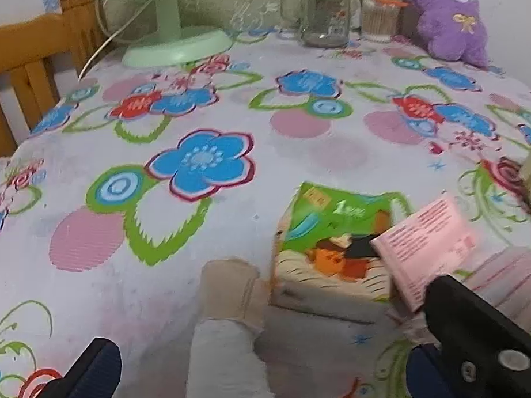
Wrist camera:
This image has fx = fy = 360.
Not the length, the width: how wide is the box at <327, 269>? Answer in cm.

Somewhere near 5.1cm.

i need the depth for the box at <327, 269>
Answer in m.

Its depth is about 0.159m.

